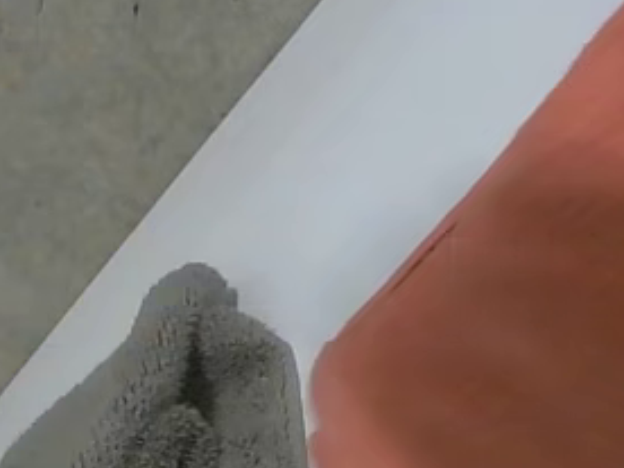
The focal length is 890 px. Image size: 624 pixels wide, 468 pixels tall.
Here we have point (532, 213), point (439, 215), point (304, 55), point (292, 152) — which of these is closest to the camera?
point (532, 213)

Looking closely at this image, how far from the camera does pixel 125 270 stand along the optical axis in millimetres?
609

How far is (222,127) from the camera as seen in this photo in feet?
2.12

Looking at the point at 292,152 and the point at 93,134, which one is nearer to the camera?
the point at 292,152

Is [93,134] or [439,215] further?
[93,134]

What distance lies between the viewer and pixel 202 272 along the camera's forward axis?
15.14 inches

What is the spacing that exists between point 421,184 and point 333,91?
6.62 inches

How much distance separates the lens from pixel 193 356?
33.2cm

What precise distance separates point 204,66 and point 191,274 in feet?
0.99

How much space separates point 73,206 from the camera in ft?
2.14

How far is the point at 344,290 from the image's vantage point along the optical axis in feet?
1.09

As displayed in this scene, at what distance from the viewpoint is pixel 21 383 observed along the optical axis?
0.65 m

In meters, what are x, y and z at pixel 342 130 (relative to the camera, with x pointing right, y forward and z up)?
(0.015, 0.436, 0.051)

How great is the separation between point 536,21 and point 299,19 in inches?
13.17

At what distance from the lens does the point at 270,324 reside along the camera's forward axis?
365 mm

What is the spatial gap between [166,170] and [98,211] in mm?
59

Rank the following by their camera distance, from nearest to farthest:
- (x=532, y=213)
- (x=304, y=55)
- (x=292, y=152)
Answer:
(x=532, y=213) < (x=292, y=152) < (x=304, y=55)

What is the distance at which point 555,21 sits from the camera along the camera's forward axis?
0.33 m

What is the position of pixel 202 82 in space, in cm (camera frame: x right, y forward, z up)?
(-8.1, 65.0, 11.2)

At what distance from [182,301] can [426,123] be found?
0.12m

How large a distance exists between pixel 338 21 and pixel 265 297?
0.25 m

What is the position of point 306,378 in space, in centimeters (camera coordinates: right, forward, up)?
(-0.2, 31.3, -5.0)

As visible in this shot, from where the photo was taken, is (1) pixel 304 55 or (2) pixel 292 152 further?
(1) pixel 304 55
